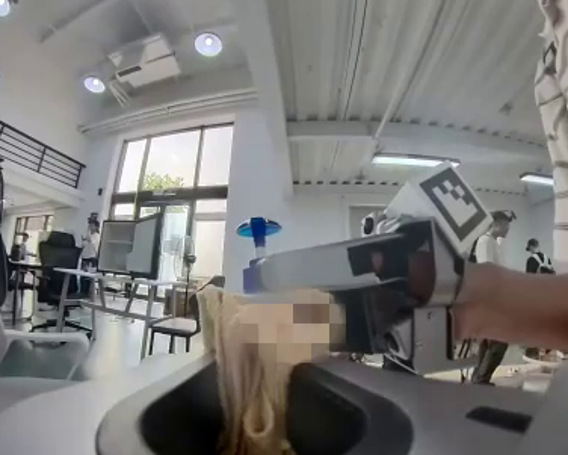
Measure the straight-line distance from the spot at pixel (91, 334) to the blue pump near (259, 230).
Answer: 2.76 m.
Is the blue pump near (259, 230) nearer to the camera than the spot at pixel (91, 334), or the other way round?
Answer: The blue pump near (259, 230).
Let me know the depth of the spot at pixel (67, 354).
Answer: 1.21 m.
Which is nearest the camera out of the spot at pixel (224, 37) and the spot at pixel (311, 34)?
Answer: The spot at pixel (311, 34).
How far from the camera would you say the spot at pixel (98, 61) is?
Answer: 3.71 m.
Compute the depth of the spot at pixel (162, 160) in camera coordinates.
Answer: 5.05 m.
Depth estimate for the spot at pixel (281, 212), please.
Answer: 4.36 m.
